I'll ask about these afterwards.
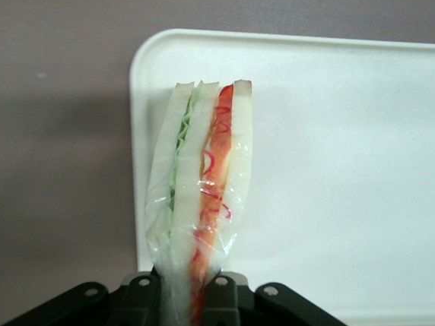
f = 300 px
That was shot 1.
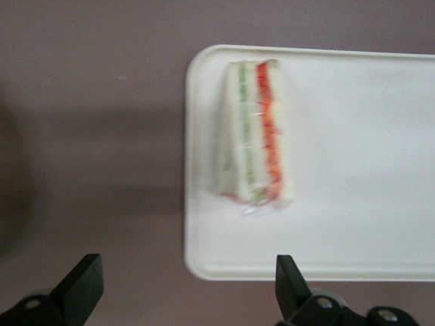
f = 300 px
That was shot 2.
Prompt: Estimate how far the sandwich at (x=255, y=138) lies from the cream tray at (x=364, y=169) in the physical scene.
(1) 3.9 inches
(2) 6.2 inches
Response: 2

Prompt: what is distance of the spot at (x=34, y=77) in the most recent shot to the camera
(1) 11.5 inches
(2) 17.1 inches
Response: 1

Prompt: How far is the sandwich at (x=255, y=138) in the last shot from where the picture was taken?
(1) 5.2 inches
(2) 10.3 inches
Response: 2

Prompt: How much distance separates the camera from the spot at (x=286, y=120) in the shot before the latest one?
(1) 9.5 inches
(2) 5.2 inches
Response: 1

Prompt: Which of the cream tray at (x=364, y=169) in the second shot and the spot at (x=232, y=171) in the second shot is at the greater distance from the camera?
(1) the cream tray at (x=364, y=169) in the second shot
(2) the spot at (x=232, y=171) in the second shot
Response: 1

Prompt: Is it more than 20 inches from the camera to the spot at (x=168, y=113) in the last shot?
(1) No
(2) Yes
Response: 1

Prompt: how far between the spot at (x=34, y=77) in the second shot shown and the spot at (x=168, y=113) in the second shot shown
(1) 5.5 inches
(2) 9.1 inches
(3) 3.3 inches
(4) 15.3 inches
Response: 1

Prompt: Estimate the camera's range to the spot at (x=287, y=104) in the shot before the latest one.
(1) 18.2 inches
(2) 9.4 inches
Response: 2

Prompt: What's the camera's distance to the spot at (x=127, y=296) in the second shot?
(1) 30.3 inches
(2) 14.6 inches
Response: 2

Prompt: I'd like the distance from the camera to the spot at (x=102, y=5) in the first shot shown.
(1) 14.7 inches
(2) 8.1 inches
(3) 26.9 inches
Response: 2

